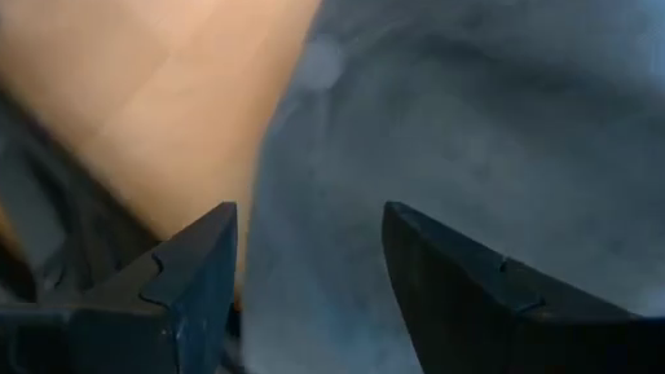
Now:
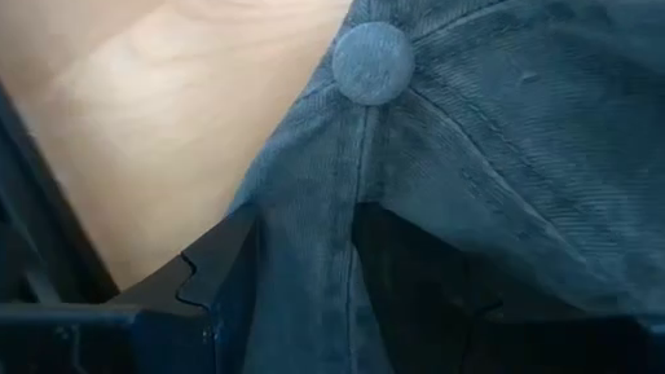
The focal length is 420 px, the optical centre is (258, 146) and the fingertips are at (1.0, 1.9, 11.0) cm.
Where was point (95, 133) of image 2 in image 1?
[140, 157]
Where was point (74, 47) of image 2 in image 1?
[111, 101]
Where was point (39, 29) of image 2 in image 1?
[85, 97]
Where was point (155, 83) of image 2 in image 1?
[175, 111]
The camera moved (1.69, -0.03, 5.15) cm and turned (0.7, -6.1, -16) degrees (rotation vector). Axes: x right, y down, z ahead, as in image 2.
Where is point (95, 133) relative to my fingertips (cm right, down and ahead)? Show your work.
In image 1: (140, 157)
Lens distortion: small
Without the rotation = (140, 157) rotated by (-0.7, 6.1, 16) degrees = (187, 136)
Parallax in x = 187 − 95 = 92 px
Pixels from centre = 187 − 258 = -71 px
Depth = (focal length × move right − pixels from centre × move ahead) / parallax = (420 × 1.69 − (-71) × 5.15) / 92 = (709.8 − (-365.65)) / 92 = 1075.45 / 92 = 11.7 cm
Right of the camera = (x − centre x) × depth / focal length = (95 − 258) × 11.7 / 420 = -4.5 cm
Down from the camera = (y − centre y) × depth / focal length = (133 − 146) × 11.7 / 420 = -0.4 cm
Offset = (right, down, depth) − fingertips = (-4.5, -0.4, 11.7) − (1.0, 1.9, 11.0) = (-5.5, -2.3, 0.7) cm
Between the fingers? no
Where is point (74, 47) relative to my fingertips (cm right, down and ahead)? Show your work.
In image 1: (111, 101)
Lens distortion: small
Without the rotation = (111, 101) rotated by (-0.7, 6.1, 16) degrees = (176, 76)
Parallax in x = 176 − 74 = 102 px
Pixels from centre = 176 − 258 = -82 px
Depth = (focal length × move right − pixels from centre × move ahead) / parallax = (420 × 1.69 − (-82) × 5.15) / 102 = (709.8 − (-422.3)) / 102 = 1132.1 / 102 = 11.1 cm
Right of the camera = (x − centre x) × depth / focal length = (74 − 258) × 11.1 / 420 = -4.9 cm
Down from the camera = (y − centre y) × depth / focal length = (47 − 146) × 11.1 / 420 = -2.6 cm
Offset = (right, down, depth) − fingertips = (-4.9, -2.6, 11.1) − (1.0, 1.9, 11.0) = (-5.9, -4.5, 0.1) cm
Between the fingers? no
